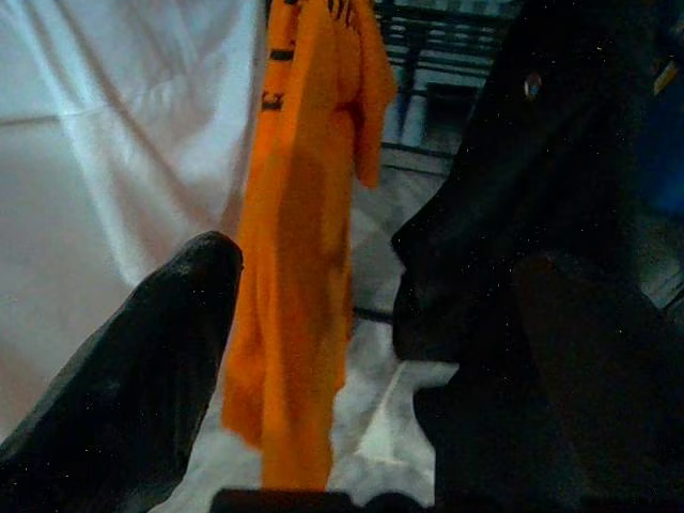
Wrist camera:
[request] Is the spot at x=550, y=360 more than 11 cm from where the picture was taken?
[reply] No
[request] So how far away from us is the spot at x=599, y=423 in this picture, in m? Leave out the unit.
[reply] 0.072
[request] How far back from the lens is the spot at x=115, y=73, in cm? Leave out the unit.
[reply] 30.4
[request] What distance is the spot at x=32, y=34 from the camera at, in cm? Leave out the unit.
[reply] 28.0
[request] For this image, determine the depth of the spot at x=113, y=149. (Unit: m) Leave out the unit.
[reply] 0.334
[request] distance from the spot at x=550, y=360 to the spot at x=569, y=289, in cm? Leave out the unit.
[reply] 1.6
